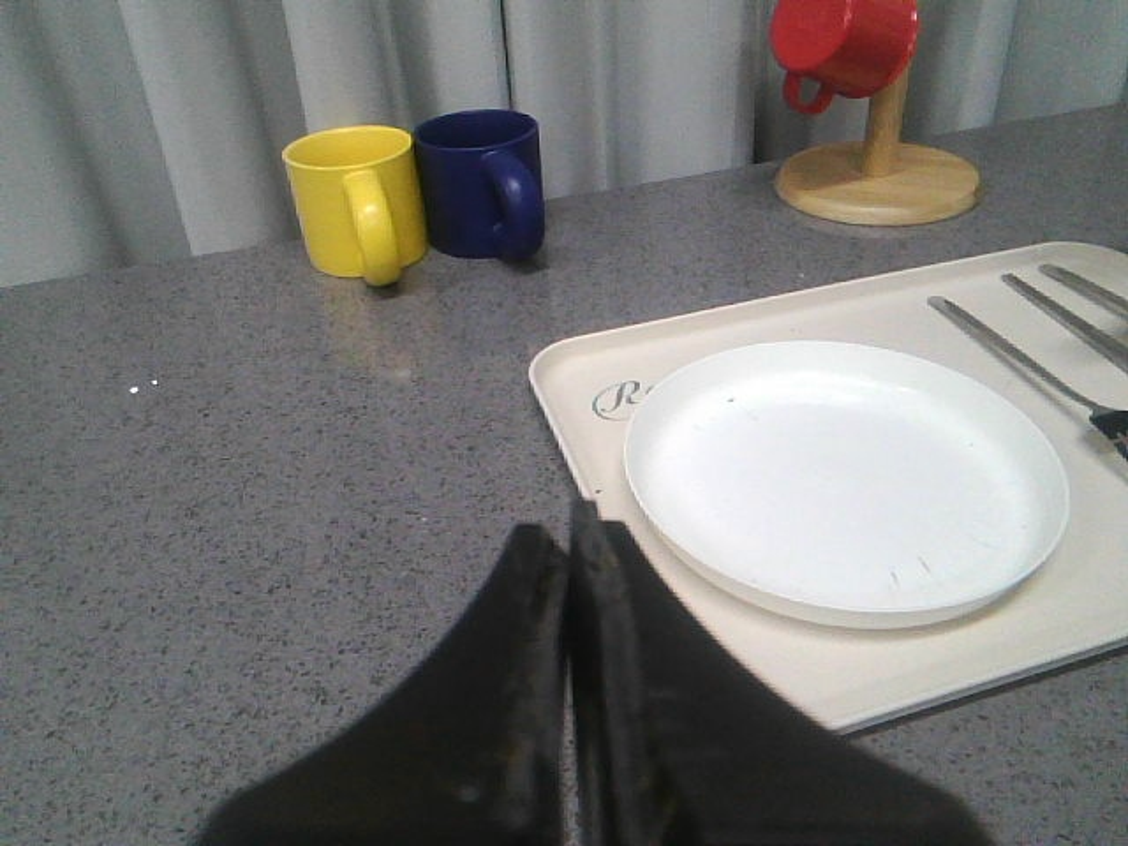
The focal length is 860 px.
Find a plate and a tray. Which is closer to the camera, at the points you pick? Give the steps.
Plate: at (855, 485), depth ≈ 39.2 cm
Tray: at (852, 677), depth ≈ 31.1 cm
Comparison: 31.1 < 39.2
Closer to the camera: tray
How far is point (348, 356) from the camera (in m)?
0.518
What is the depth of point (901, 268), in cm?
56.4
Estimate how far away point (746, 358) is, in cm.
46.6
